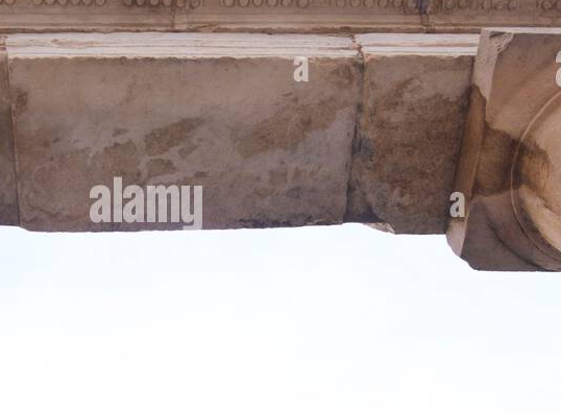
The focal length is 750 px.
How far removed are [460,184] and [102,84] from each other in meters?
2.18

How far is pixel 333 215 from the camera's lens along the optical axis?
4716 millimetres

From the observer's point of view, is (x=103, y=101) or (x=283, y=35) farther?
(x=283, y=35)

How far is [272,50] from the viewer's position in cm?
455

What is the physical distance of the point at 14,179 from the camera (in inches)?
166

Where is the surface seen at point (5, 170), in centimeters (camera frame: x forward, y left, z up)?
(421, 161, 22)

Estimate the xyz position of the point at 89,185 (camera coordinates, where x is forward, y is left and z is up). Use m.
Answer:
(4.32, 1.13, 0.13)

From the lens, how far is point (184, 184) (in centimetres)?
445

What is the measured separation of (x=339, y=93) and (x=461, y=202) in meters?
0.97

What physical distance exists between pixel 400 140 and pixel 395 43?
64 centimetres

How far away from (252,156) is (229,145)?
0.15m

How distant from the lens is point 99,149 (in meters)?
4.26

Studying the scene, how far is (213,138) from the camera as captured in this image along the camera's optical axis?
4385mm

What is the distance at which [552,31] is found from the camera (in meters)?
4.32

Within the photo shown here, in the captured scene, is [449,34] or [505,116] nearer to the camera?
[505,116]

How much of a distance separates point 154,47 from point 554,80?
219 centimetres

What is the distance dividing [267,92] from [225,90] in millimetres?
240

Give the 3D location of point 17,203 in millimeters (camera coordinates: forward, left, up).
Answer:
(4288, 1575, 21)

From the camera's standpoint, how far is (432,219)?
15.7ft

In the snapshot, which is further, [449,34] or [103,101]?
[449,34]

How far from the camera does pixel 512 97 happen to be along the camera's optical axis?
4.37 metres
